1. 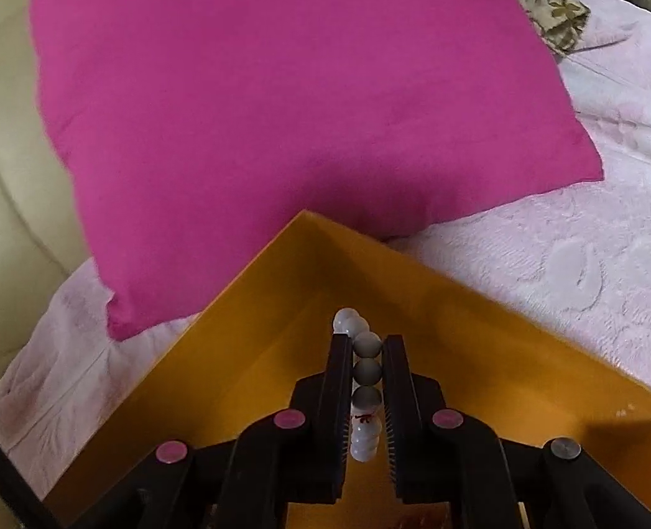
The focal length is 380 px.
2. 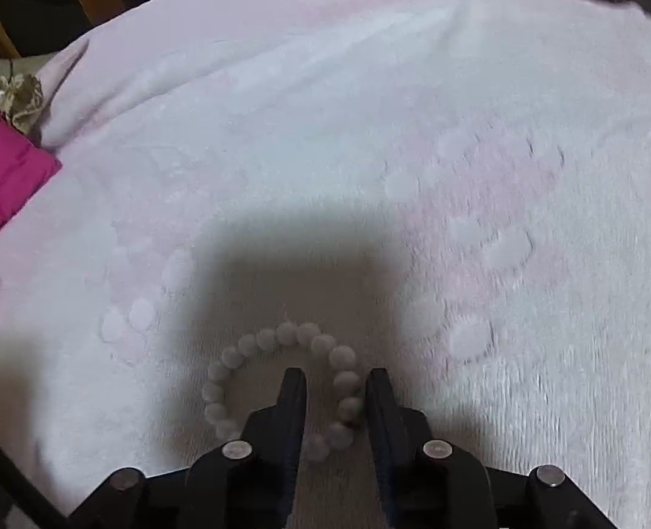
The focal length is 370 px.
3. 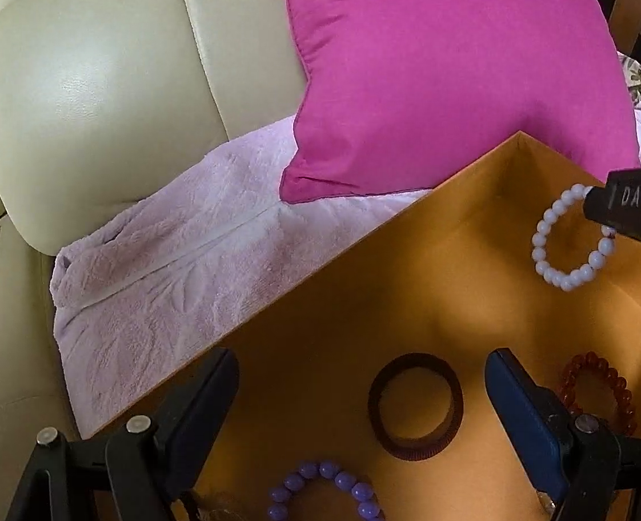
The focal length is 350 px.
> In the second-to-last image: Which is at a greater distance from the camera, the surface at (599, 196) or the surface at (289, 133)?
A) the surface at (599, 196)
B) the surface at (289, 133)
B
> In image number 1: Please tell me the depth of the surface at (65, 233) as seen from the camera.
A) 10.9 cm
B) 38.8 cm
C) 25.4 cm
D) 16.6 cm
C
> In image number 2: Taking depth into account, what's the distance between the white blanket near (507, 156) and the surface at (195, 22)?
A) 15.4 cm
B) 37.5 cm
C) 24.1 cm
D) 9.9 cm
B
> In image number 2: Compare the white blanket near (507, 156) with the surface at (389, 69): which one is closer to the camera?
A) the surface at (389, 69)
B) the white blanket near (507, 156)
B
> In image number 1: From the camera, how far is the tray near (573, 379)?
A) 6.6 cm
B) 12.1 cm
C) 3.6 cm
B
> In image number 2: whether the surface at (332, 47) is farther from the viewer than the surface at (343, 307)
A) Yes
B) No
A
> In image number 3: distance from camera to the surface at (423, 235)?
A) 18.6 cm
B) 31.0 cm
A
